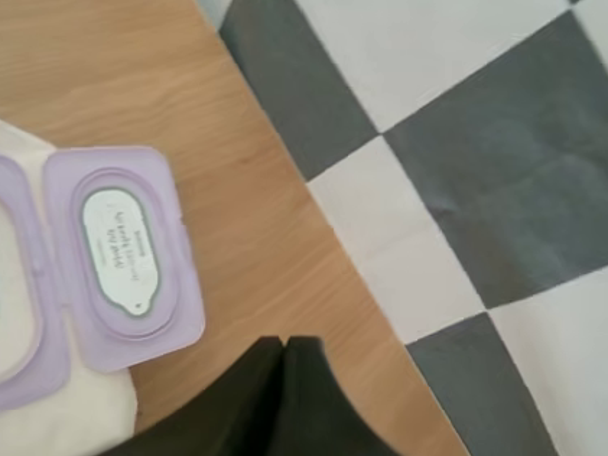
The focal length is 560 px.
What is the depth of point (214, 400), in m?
0.083
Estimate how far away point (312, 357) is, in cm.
10.5
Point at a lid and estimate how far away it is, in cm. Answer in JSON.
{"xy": [124, 260], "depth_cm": 28.6}
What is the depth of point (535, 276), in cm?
39.3
